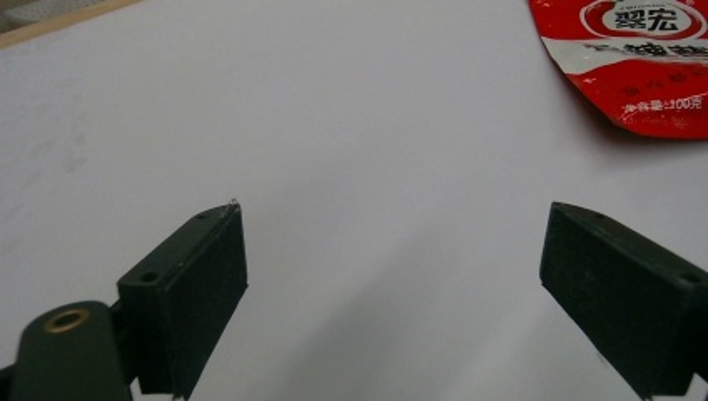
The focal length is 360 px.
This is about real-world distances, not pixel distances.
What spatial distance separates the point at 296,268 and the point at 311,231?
0.066ft

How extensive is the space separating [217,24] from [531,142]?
0.265 meters

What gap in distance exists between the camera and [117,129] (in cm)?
22.7

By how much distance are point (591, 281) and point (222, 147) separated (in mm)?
191

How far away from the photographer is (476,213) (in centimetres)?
17.6

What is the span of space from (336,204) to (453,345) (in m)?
0.084

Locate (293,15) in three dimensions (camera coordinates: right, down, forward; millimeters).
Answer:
(-51, -157, 307)

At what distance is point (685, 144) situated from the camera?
196 mm

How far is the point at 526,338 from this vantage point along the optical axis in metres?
0.139

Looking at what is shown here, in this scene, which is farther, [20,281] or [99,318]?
[20,281]

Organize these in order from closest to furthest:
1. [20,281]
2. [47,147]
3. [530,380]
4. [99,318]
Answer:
[99,318] → [530,380] → [20,281] → [47,147]

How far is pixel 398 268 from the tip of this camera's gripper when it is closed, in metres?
0.054

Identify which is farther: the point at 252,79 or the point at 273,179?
the point at 252,79

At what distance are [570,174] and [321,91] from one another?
0.513 ft

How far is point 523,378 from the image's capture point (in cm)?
13.1

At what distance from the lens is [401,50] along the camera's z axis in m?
0.266

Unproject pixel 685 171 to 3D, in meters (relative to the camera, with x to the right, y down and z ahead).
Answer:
(0.172, -0.015, 0.185)

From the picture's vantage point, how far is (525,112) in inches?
8.60

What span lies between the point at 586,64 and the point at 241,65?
23.4 cm

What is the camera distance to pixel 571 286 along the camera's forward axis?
0.283ft

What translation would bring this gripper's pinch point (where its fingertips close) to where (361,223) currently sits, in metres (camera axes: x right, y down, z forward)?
(-0.006, 0.005, 0.063)

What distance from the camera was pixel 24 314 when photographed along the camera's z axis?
154 mm

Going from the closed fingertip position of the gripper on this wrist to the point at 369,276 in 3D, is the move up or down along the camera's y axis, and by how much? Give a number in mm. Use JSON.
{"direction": "down", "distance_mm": 27}

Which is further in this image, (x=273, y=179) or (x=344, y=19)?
(x=344, y=19)

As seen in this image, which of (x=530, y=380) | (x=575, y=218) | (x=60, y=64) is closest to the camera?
(x=575, y=218)

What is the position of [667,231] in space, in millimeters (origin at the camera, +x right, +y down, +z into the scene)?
(144, 15, 164)

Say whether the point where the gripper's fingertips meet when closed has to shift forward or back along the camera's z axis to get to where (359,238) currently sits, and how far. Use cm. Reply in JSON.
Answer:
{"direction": "forward", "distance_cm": 5.8}
